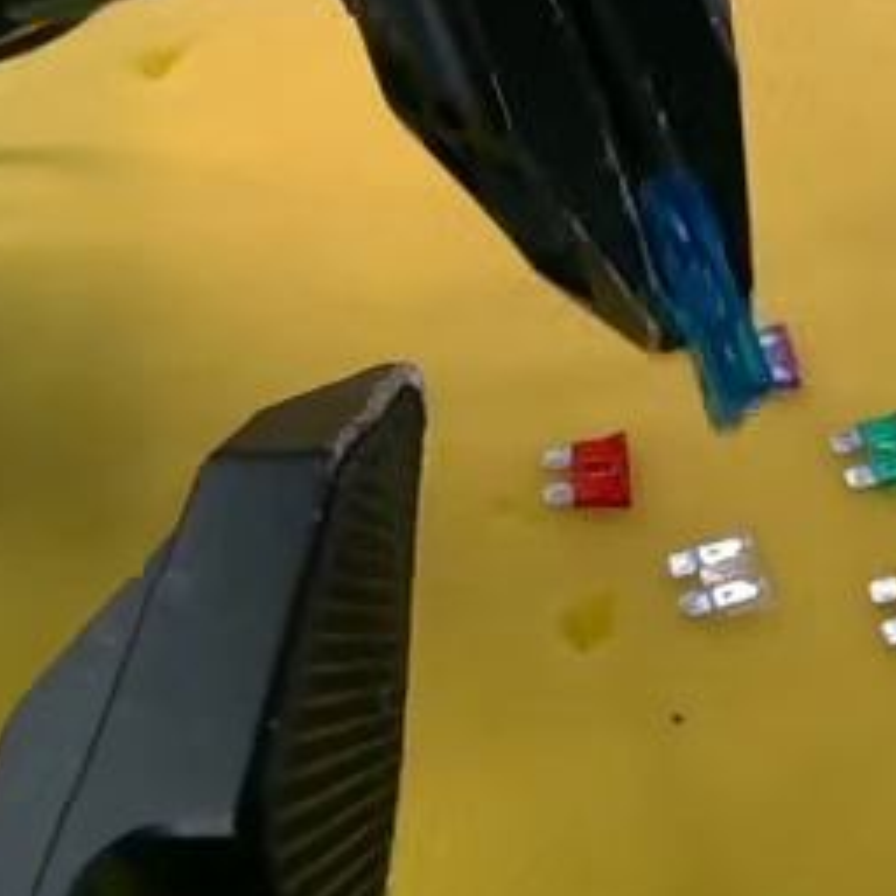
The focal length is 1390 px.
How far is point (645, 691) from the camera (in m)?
0.265
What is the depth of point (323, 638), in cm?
7.0
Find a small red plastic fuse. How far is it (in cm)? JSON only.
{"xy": [596, 463], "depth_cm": 30.2}
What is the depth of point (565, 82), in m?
0.117
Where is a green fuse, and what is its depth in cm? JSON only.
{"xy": [890, 439], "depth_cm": 30.5}
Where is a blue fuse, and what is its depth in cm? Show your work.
Position in the image: (712, 316)
Edges: (660, 178), (745, 415)
Size in pixels = sqrt((745 - 660)^2 + (415 - 178)^2) = 252 px
True size: about 2.0 cm
Depth = focal length * true size / size in pixels = 1390 * 2.0 / 252 = 11.0 cm
